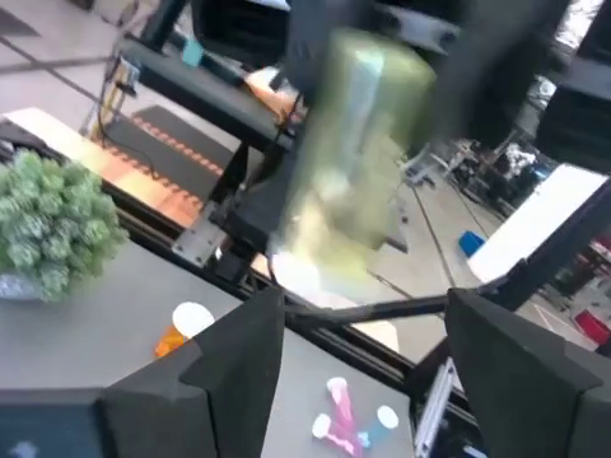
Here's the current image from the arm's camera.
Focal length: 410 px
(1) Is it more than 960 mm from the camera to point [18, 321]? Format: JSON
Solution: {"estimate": false}
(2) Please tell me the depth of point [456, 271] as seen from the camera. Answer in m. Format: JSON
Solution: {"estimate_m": 4.130}
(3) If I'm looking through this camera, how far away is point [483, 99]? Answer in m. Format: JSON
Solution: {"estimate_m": 0.138}
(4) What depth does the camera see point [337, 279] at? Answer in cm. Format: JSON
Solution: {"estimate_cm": 10.4}
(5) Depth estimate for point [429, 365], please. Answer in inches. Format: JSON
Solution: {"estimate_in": 25.3}
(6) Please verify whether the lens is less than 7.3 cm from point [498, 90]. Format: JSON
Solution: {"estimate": false}
